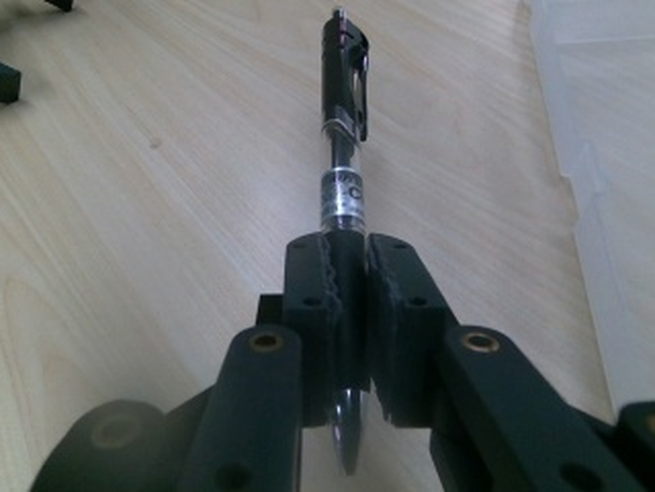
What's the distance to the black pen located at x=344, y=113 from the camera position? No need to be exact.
roughly 129 mm

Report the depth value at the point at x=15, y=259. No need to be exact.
roughly 176 mm

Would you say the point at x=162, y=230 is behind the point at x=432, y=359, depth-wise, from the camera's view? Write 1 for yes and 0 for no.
1

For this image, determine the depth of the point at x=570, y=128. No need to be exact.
roughly 176 mm

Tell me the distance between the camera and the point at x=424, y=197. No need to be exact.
roughly 167 mm

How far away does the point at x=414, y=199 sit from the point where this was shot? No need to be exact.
roughly 167 mm

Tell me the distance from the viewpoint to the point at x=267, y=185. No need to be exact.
roughly 179 mm

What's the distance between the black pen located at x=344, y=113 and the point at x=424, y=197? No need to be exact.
roughly 53 mm

